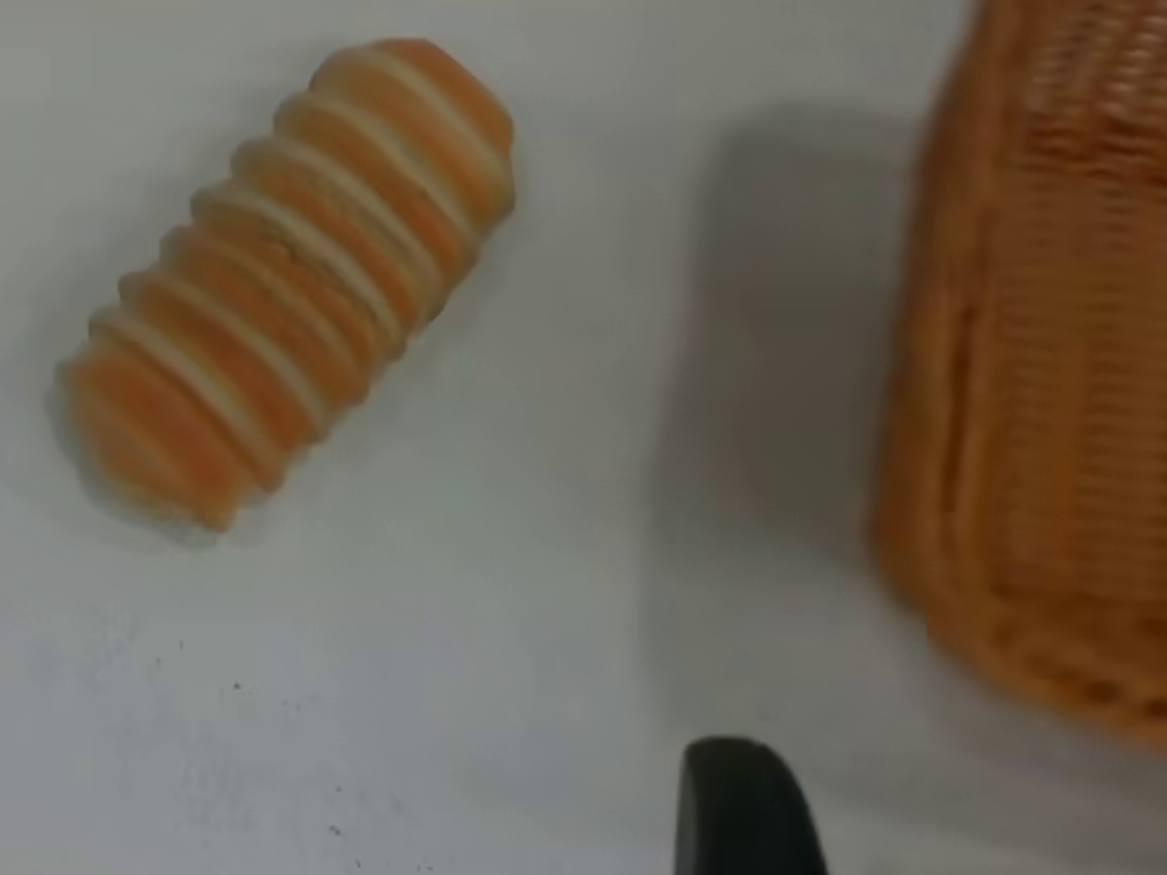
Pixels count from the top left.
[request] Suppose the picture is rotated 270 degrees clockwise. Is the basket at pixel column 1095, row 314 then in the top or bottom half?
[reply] top
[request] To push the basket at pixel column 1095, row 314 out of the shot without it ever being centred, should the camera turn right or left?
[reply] left
